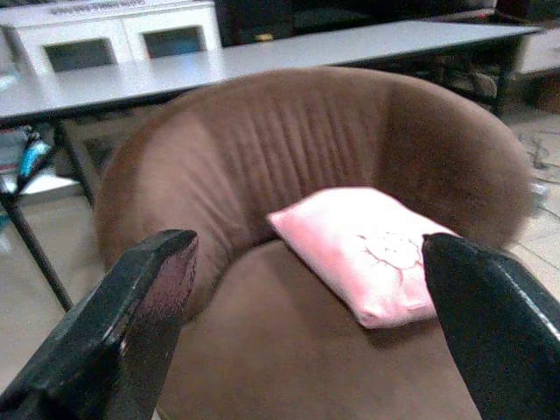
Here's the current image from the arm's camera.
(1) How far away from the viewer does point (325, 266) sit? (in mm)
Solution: 579
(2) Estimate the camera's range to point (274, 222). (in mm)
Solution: 756
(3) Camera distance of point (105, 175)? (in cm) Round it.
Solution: 63
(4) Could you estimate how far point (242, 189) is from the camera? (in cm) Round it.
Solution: 77
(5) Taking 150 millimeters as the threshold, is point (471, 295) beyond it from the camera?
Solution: No
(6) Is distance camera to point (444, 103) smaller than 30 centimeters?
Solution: No
